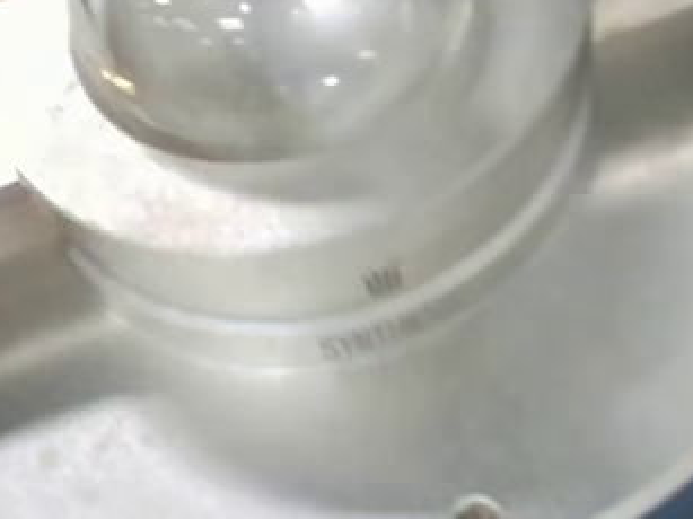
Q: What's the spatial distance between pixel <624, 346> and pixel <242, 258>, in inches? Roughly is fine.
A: 2
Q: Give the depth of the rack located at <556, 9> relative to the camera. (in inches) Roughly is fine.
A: not in this picture
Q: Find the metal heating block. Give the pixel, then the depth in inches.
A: <373, 283>, 7 in
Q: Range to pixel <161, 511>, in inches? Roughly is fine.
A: 7
